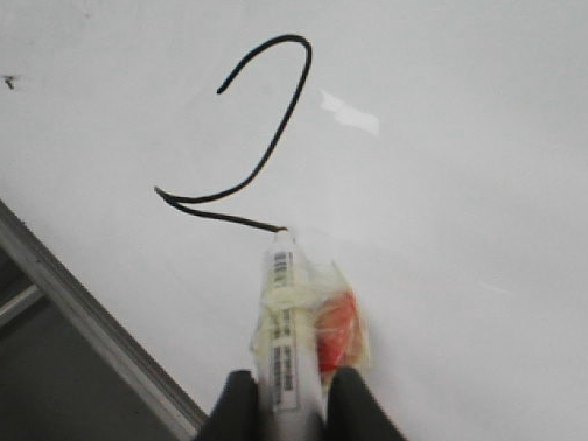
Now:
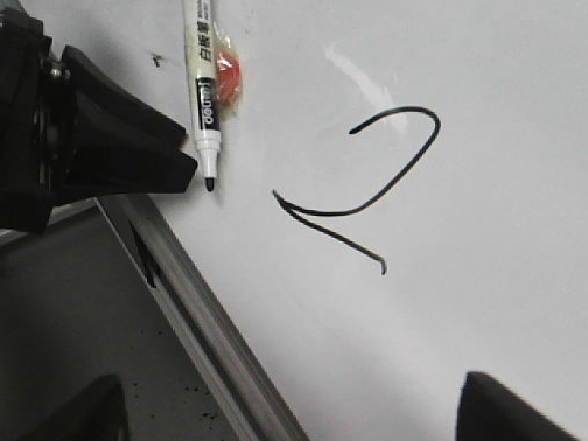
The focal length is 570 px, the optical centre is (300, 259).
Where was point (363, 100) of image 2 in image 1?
[223, 49]
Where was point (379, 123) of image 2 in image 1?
[246, 69]
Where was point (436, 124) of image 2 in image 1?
[307, 49]
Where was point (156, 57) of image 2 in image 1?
[9, 79]
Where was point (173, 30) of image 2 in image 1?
[16, 43]
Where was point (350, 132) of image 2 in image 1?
[218, 91]
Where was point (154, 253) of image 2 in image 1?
[51, 298]
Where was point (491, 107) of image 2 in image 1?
[362, 8]
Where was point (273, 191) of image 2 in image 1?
[155, 188]
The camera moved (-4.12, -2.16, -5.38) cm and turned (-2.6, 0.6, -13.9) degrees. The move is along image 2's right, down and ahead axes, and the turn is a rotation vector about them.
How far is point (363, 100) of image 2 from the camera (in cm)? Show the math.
In image 1: (223, 49)
Lens distortion: small
Corrected for the turn = (223, 49) rotated by (2.6, -0.6, 13.9) degrees = (272, 6)
Disparity in y = 6 - 100 = -94 px
Pixels from centre = 6 - 259 = -253 px
Depth = (focal length * move down - pixels from centre * move ahead) / disparity = (570 * (-2.16) - (-253) * (-5.38)) / (-94) = (-1231.2 - 1361.14) / (-94) = -2592.34 / (-94) = 27.6 cm
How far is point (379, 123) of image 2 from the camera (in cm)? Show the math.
In image 1: (246, 69)
Lens distortion: small
Corrected for the turn = (246, 69) rotated by (2.6, -0.6, 13.9) degrees = (290, 32)
Disparity in y = 32 - 123 = -91 px
Pixels from centre = 32 - 259 = -227 px
Depth = (focal length * move down - pixels from centre * move ahead) / disparity = (570 * (-2.16) - (-227) * (-5.38)) / (-91) = (-1231.2 - 1221.26) / (-91) = -2452.46 / (-91) = 27.0 cm
